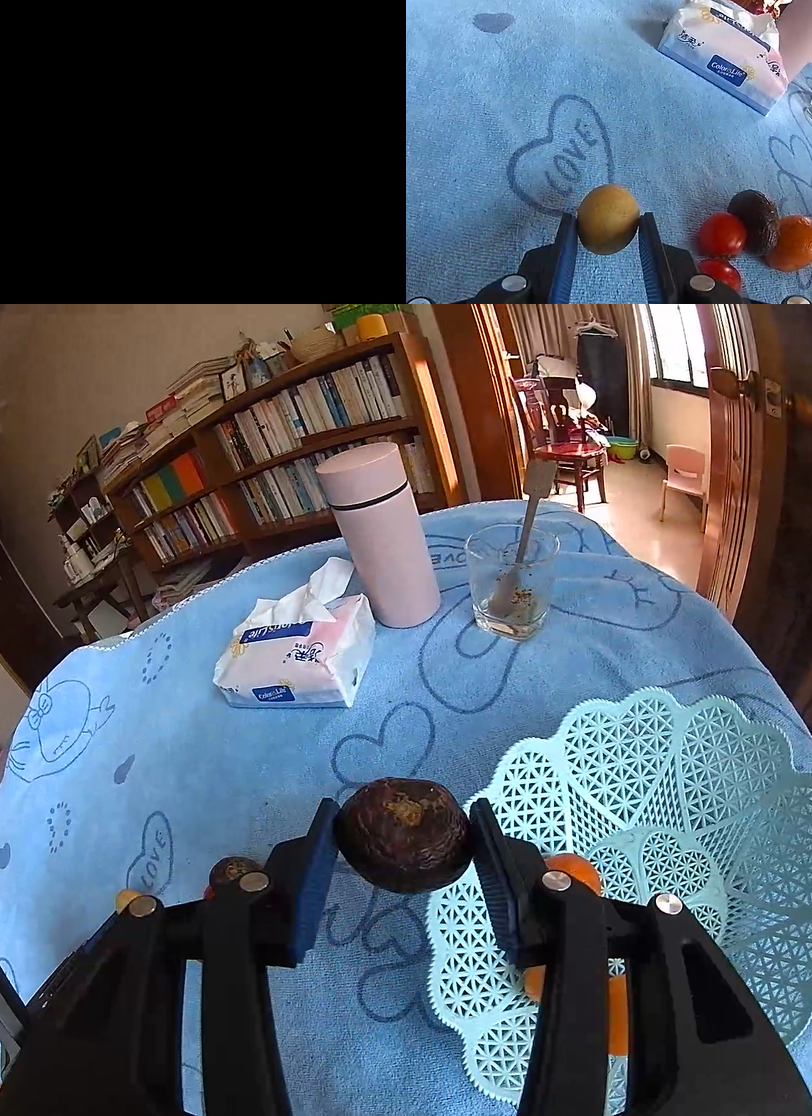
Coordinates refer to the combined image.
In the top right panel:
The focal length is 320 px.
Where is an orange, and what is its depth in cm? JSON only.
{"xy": [791, 242], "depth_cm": 15.6}
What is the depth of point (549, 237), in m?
0.137
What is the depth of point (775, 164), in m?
0.242
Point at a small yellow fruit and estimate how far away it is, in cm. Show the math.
Location: (608, 219)
Endpoints: (608, 183), (608, 255)
Apparent span = 255 − 183 = 72 px
Physical span ≈ 2.7 cm
Distance = focal length × physical span / apparent span = 320 × 2.7 / 72 = 12.0 cm
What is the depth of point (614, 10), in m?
0.301
